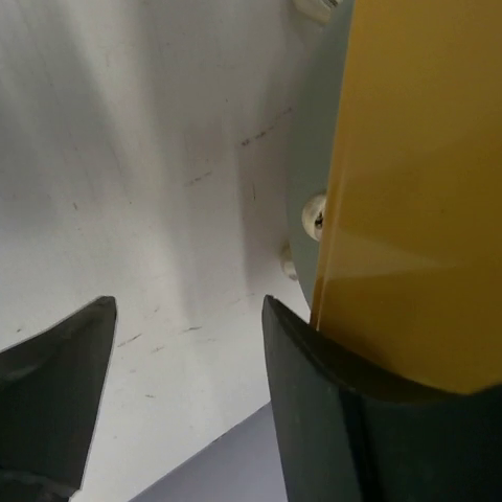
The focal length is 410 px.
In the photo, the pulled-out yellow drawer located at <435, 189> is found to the right of the gripper.
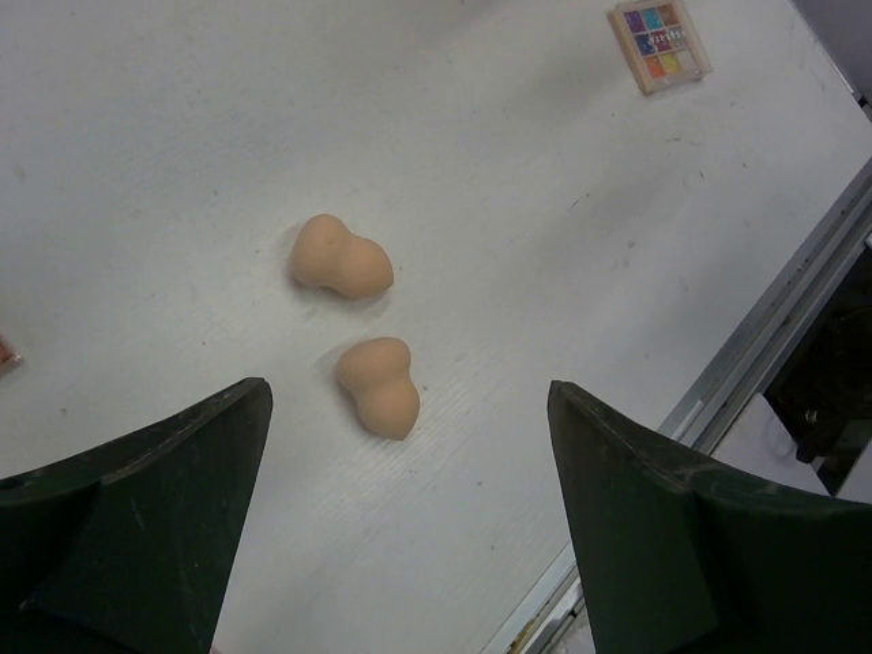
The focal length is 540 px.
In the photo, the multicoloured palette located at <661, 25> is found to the right of the gripper.
